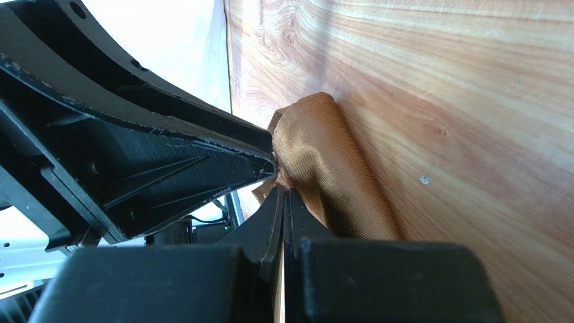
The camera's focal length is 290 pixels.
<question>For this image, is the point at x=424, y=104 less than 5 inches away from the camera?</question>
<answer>Yes.</answer>
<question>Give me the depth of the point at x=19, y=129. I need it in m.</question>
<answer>About 0.103 metres.</answer>
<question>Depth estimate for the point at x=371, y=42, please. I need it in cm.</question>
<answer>About 11.1 centimetres.</answer>
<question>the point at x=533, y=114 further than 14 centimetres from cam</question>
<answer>No.</answer>
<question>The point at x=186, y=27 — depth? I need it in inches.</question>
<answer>About 16.4 inches.</answer>
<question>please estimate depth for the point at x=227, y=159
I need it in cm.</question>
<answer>About 13.8 centimetres.</answer>
